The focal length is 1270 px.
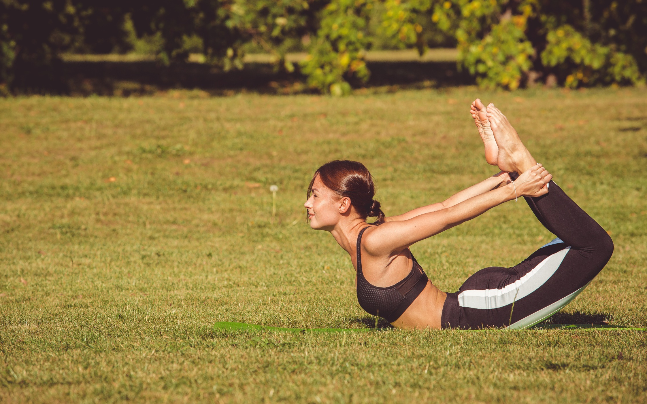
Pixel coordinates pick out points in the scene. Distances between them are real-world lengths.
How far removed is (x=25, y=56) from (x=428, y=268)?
20.2m

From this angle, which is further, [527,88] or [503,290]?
[527,88]

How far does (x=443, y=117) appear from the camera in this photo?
28.9 metres

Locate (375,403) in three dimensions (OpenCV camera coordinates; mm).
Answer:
(249, 974, 6127)

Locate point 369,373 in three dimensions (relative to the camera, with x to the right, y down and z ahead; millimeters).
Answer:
(250, 932, 6885)

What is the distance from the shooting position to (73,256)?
15.1m

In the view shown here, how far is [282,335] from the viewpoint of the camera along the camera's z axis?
8.47 meters

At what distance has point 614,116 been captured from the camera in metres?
29.4

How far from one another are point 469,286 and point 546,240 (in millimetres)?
8415

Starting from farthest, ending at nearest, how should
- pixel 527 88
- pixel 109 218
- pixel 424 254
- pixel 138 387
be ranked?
1. pixel 527 88
2. pixel 109 218
3. pixel 424 254
4. pixel 138 387

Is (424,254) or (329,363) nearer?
(329,363)

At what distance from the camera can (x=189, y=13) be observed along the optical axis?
3295 cm

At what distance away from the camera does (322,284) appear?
12797mm

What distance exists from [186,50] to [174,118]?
770 centimetres

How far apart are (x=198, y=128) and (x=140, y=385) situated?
19796 millimetres

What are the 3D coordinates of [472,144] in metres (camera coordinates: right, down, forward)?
(2.99, -1.16, 25.50)

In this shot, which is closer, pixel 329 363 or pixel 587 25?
pixel 329 363

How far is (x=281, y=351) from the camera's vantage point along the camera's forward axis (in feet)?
25.5

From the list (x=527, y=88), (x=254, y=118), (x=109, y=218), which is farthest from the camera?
(x=527, y=88)

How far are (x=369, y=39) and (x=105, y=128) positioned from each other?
8.83 m

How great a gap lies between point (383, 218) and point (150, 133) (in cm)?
1786

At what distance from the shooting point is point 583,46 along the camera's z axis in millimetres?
36206

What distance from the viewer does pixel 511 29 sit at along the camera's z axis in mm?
33471
